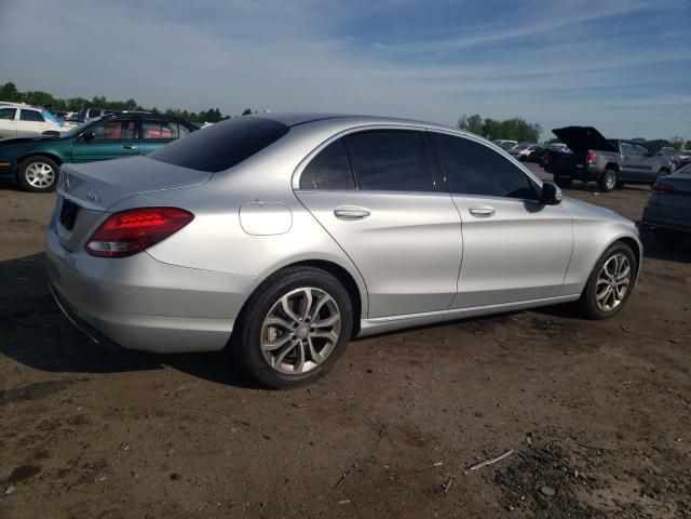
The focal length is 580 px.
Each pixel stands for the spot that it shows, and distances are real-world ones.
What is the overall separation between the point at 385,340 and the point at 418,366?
468mm

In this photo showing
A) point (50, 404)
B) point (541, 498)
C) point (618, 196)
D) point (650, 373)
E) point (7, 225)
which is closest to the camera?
point (541, 498)

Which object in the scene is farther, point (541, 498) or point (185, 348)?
point (185, 348)

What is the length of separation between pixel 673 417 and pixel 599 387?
0.45 metres

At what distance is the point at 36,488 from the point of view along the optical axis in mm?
2336

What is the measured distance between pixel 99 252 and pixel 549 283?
3.24 metres

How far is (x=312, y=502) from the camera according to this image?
239 cm

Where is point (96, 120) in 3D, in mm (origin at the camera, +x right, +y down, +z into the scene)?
(-4465, -2489, 10320)

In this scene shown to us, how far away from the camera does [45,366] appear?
11.1 feet

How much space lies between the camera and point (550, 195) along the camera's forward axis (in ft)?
14.1

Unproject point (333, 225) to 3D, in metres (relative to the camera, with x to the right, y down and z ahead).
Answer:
(-0.07, -0.19, 3.25)

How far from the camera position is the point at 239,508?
2316 mm

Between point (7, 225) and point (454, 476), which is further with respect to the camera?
point (7, 225)

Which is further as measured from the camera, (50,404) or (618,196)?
(618,196)

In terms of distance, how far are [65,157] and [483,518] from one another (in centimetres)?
987

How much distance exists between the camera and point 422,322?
385 centimetres

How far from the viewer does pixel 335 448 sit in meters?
2.79

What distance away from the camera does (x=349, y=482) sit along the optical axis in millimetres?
2541

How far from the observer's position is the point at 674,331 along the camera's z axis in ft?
16.1

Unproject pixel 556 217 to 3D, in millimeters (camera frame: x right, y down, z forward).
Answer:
(1624, -320, 4426)

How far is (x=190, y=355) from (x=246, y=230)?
3.83 ft

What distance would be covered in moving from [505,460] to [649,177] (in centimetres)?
2005

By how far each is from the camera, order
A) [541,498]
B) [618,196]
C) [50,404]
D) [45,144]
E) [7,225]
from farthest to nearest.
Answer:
[618,196], [45,144], [7,225], [50,404], [541,498]
